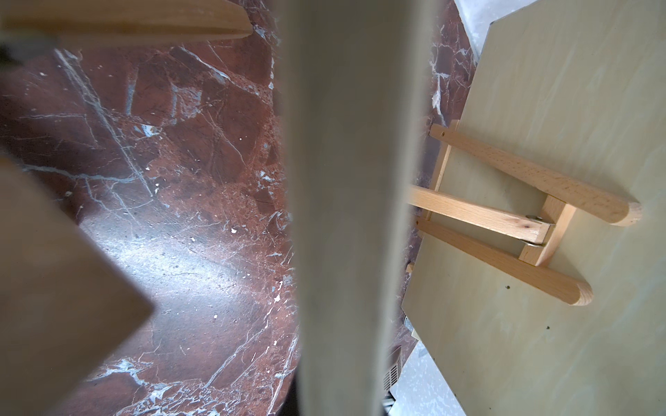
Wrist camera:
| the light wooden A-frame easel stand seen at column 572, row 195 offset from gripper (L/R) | right 7.8in |
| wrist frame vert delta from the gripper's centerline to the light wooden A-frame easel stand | up 0.4in |
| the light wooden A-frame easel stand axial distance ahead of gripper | 4.4in |
